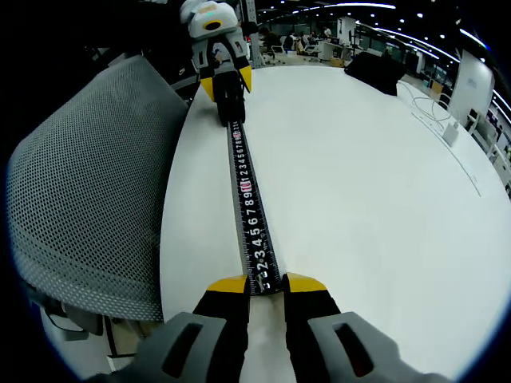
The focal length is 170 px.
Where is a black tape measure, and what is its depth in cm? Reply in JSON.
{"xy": [254, 238], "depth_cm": 13.7}
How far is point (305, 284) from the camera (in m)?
0.088
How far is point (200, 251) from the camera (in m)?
0.147
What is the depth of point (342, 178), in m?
0.182
